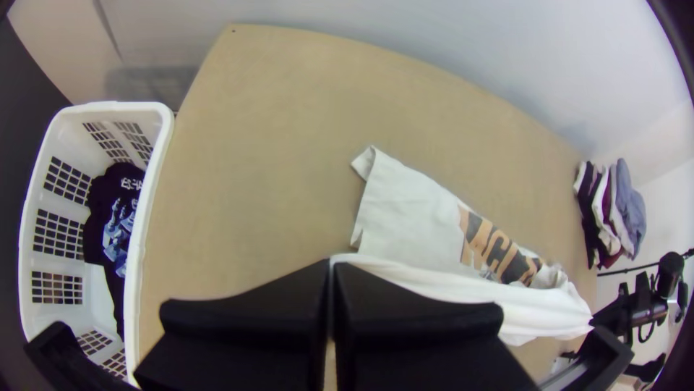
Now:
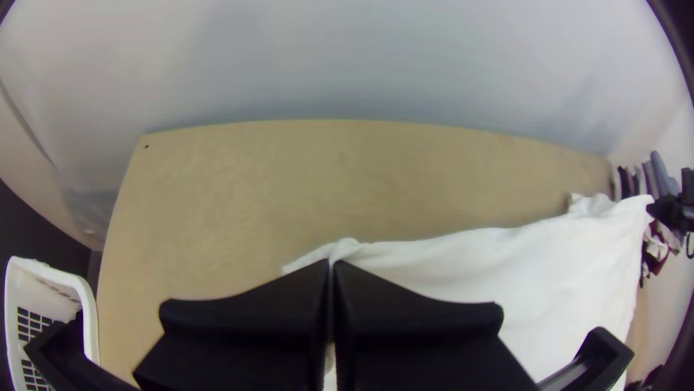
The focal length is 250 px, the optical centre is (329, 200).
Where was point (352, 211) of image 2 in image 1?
[378, 76]
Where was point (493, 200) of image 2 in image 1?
[471, 102]
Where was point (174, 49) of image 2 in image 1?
out of view
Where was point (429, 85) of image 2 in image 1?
[442, 24]
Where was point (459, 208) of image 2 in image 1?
[446, 96]
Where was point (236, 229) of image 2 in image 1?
[305, 70]
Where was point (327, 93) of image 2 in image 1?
[372, 12]
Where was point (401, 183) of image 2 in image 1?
[410, 71]
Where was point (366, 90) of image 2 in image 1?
[398, 16]
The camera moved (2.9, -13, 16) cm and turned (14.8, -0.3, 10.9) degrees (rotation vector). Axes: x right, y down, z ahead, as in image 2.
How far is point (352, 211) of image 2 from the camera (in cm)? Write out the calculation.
In image 1: (378, 76)
Lens distortion: too large to triangulate
Depth ~ 26.4 cm
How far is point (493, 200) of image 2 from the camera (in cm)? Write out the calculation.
In image 1: (471, 102)
Lens distortion: too large to triangulate
Depth ~ 28.2 cm
